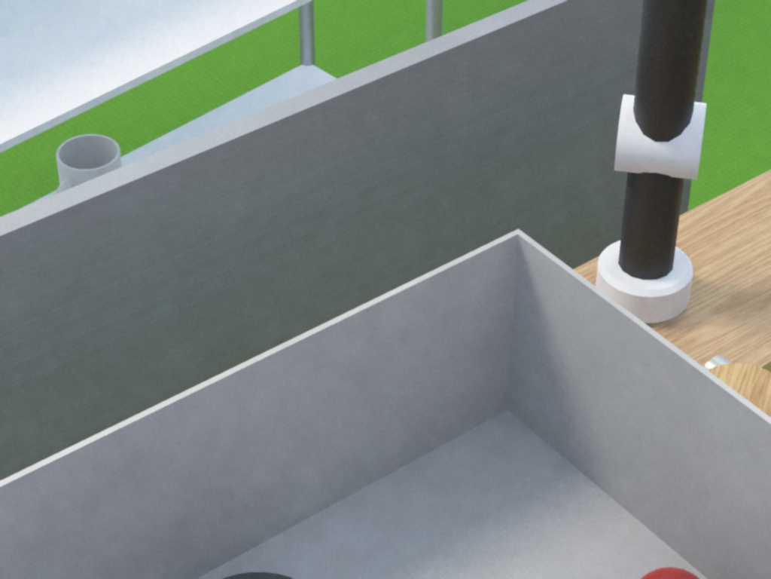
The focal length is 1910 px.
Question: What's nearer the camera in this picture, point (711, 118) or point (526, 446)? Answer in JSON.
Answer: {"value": "point (526, 446)"}

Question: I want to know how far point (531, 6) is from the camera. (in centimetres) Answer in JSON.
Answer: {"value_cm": 162}

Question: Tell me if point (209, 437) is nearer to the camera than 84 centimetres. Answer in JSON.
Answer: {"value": false}

